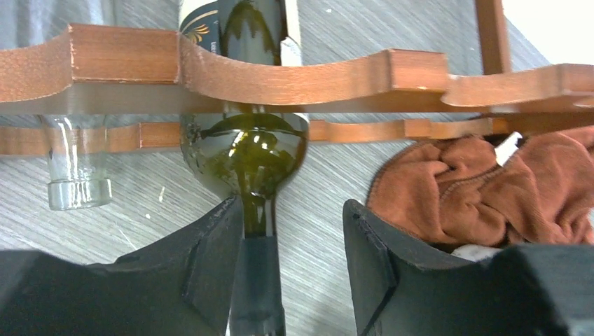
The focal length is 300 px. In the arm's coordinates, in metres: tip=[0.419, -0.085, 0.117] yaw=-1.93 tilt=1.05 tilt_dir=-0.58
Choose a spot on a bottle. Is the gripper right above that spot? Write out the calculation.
Bottle: at (244, 143)
Spot straight below the gripper: (279, 206)
Offset right in the image ≈ -0.023 m
Offset up in the image ≈ 0.031 m
Image right, in the arm's axes = (cos(yaw), sin(yaw)) = (cos(-1.93), sin(-1.93)) = (-0.352, -0.936)
Image up, in the arm's axes = (-sin(yaw), cos(yaw)) = (0.936, -0.352)
Move = offset right * image right + offset up * image up = -0.023 * (-0.352, -0.936) + 0.031 * (0.936, -0.352) = (0.037, 0.011) m
New position = tip + move = (0.419, -0.085) + (0.037, 0.011) = (0.456, -0.074) m
Distance to move = sqrt(0.037^2 + 0.011^2) = 0.039 m
Lined up (within 0.02 m)? 0.039 >= 0.02, so no
